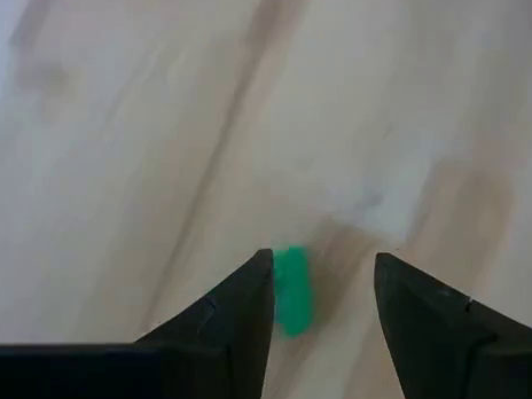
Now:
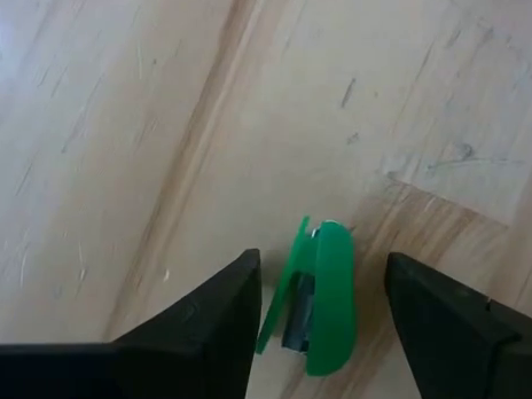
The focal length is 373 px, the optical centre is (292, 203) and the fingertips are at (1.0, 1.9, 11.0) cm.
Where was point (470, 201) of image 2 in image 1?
[379, 231]
